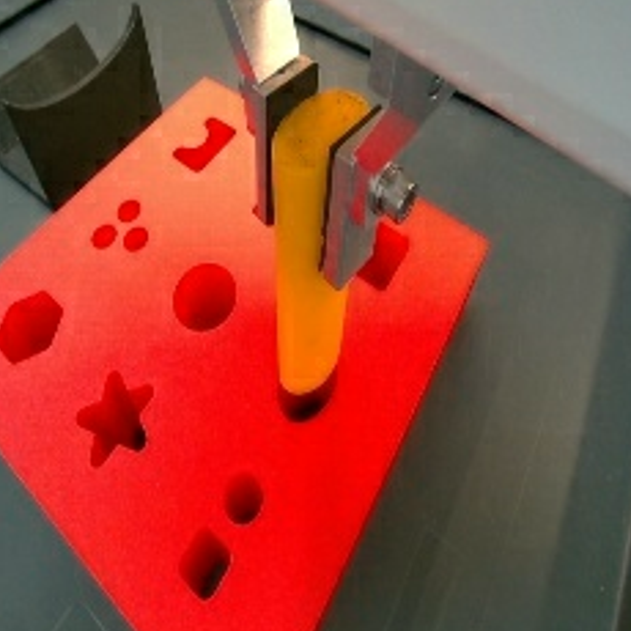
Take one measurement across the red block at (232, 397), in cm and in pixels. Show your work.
Real size ≈ 22.7 cm
Edges: (3, 267), (382, 482)
Size in the image = sqrt((382 - 3)^2 + (482 - 267)^2) = 436 px
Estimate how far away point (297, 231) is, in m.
0.135
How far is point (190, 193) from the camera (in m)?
0.272
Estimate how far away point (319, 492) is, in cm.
18.8
